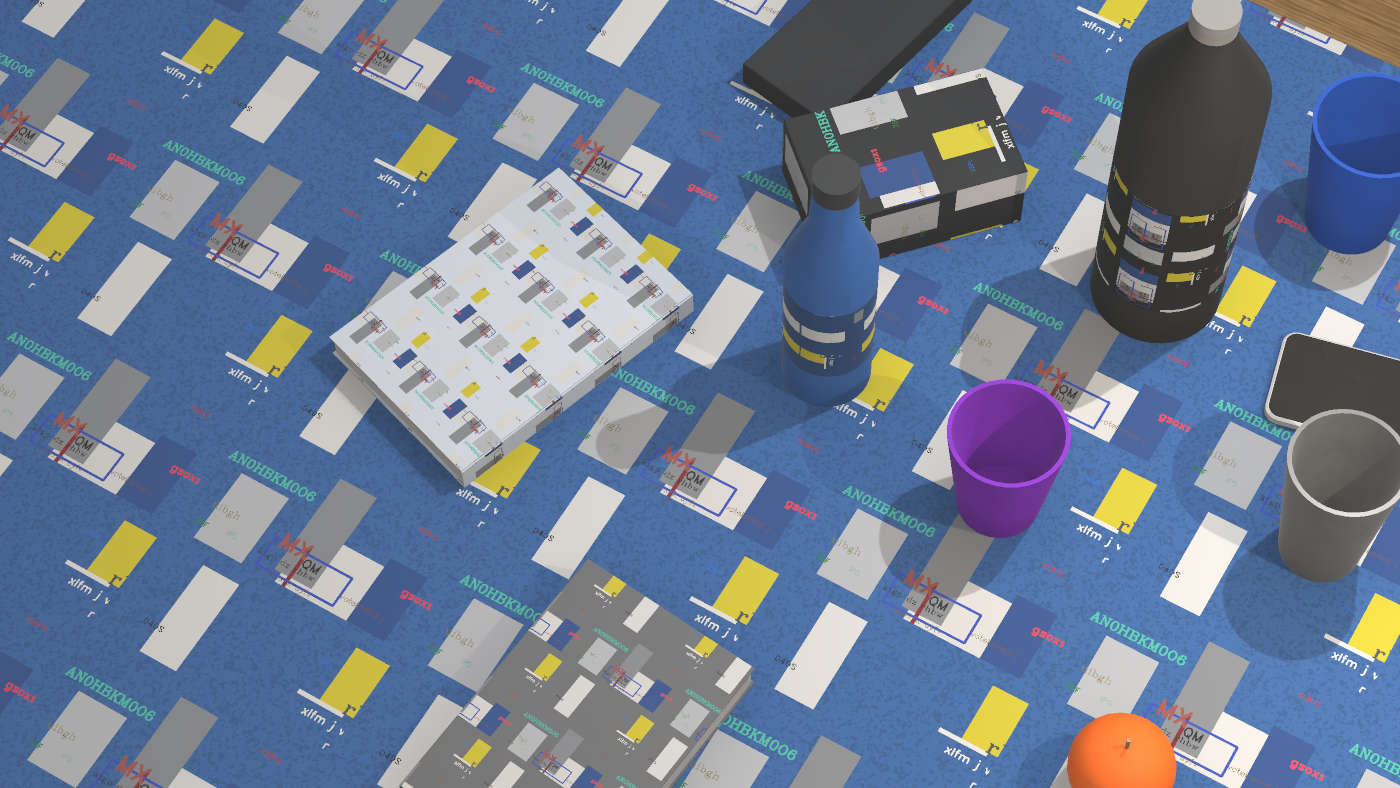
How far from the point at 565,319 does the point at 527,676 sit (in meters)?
0.260

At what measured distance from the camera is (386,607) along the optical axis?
2.021 meters

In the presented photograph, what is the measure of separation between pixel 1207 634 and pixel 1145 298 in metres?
0.226

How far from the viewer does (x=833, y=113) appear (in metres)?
2.133

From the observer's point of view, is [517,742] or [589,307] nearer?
[517,742]

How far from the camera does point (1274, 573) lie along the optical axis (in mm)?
2028

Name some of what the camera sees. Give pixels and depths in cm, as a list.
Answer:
- box (917, 161): 211.3 cm

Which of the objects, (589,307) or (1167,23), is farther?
(1167,23)

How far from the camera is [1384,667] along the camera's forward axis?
78.54 inches

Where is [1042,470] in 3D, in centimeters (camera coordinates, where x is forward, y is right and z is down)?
(203.3, 22.0, 4.9)

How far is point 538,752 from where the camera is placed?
194.7 centimetres

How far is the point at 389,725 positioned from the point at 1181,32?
2.124 ft

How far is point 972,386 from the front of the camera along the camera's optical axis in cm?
209.8

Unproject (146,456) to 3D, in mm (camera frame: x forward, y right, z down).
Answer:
(2077, -363, 41)

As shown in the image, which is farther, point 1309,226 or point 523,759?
point 1309,226

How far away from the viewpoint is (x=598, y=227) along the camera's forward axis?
2.137m

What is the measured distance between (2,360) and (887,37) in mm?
645

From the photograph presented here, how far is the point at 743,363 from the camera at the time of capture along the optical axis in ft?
6.918
